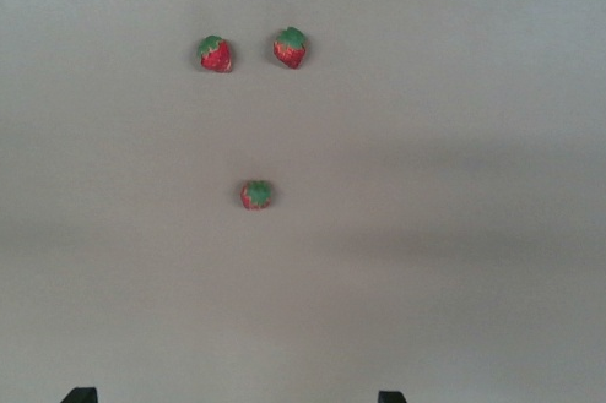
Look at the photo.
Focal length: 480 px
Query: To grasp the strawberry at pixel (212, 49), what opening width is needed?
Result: 30 mm
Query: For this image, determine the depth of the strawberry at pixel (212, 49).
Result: 444 mm
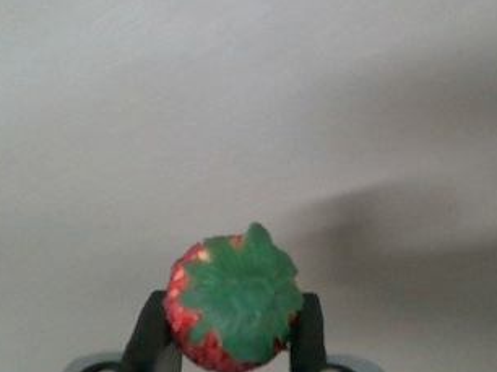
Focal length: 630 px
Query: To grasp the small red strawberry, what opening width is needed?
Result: 31 mm
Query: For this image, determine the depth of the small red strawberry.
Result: 141 mm
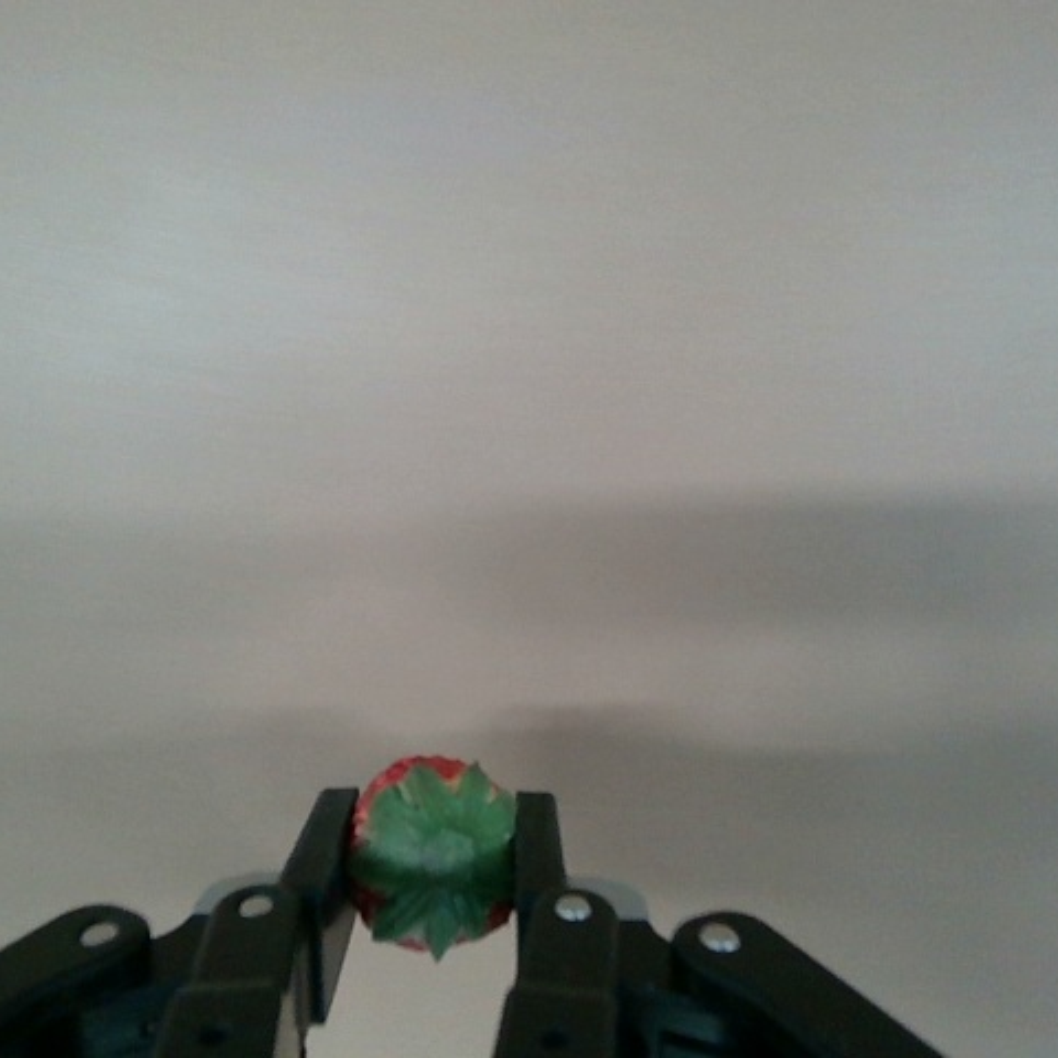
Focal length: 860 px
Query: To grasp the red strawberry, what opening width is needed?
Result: 26 mm
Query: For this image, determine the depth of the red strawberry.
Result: 136 mm
